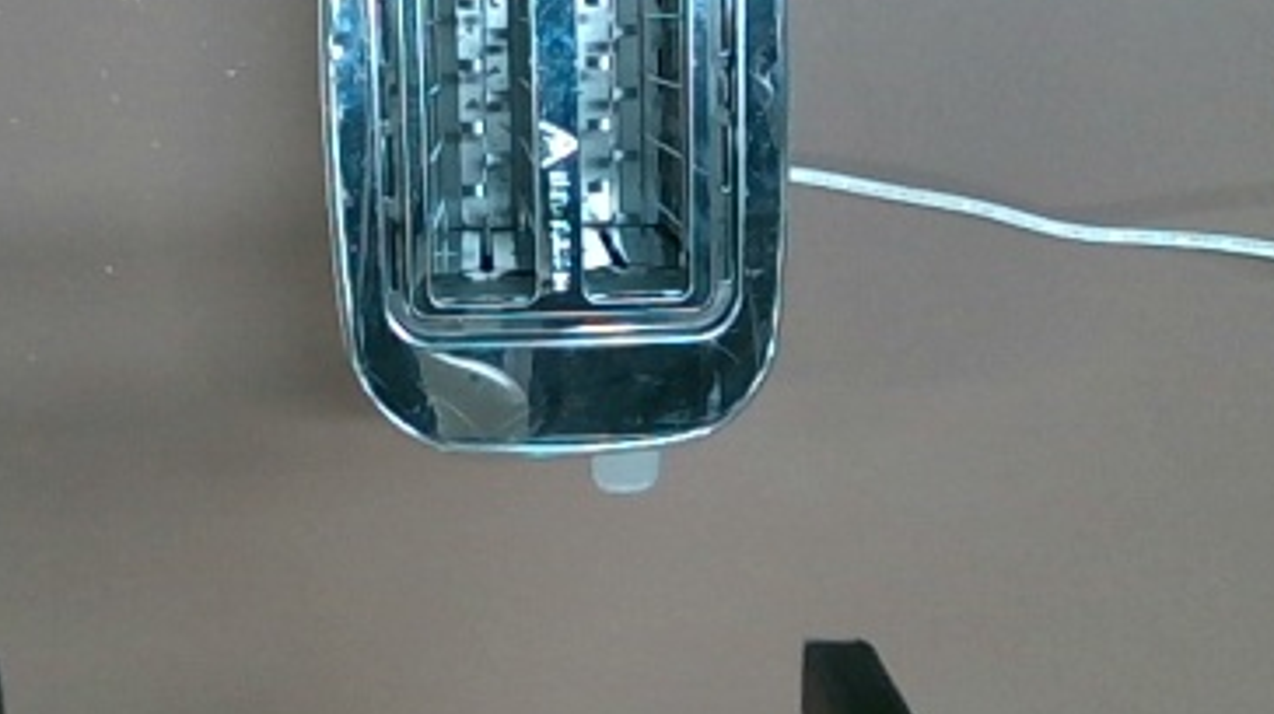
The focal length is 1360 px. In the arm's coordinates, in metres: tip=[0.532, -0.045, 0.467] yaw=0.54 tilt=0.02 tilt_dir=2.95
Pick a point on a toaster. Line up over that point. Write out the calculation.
Toaster: pixel (561, 131)
Spot straight below the gripper: (465, 258)
Gap right in the picture ≈ 0.034 m
Gap up in the picture ≈ 0.043 m
Picture right, in the arm's axes = (cos(yaw), sin(yaw)) = (cos(0.54), sin(0.54)) = (0.858, 0.514)
Picture up, in the arm's axes = (-sin(yaw), cos(yaw)) = (-0.514, 0.858)
Move = gap right × picture right + gap up × picture up = 0.034 × (0.858, 0.514) + 0.043 × (-0.514, 0.858) = (0.007, 0.054) m
Goal = tip + move = (0.532, -0.045) + (0.007, 0.054) = (0.539, 0.009) m
Length of the move = √(0.007² + 0.054²) = 0.054 m
Lined up to begin with (within 0.02 m)? 0.054 ≥ 0.02, so no
